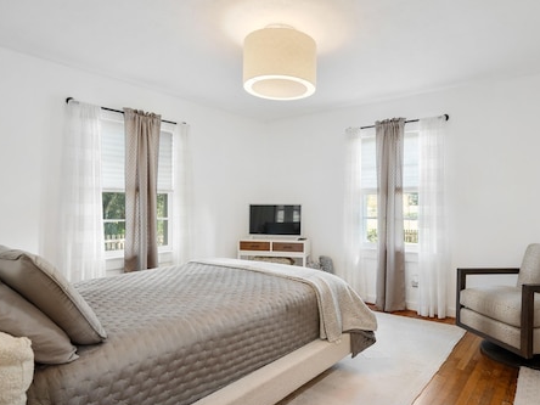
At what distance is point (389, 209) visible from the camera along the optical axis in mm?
4060

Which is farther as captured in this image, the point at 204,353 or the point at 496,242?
the point at 496,242

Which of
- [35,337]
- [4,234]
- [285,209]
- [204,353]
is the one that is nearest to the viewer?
[35,337]

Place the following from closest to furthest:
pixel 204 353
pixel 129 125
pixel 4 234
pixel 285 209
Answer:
pixel 204 353 → pixel 4 234 → pixel 129 125 → pixel 285 209

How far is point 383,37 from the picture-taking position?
2.71 m

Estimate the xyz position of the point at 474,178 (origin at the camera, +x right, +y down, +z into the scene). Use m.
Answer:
(2.24, -0.26, 3.63)

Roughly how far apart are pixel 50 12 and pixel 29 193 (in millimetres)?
1580

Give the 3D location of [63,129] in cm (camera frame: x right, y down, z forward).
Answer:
(-192, -69, 366)

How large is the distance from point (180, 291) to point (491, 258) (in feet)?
10.3

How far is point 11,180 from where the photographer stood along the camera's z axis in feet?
11.0

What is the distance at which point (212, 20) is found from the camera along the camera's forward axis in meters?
2.61

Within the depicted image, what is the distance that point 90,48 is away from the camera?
3.22m

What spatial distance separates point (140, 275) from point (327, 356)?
5.17 feet

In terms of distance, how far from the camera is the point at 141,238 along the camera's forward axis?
13.1 feet

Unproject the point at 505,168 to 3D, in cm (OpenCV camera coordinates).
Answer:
(246, -36, 345)

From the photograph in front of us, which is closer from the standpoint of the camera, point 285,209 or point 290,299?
point 290,299

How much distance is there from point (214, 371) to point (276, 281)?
900 millimetres

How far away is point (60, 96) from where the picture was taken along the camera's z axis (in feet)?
11.9

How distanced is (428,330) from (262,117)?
12.0ft

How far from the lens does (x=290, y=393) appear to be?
2088mm

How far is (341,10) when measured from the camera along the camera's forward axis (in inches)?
92.9

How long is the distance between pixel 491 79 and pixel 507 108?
1.14ft

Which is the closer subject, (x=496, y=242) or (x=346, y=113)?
(x=496, y=242)
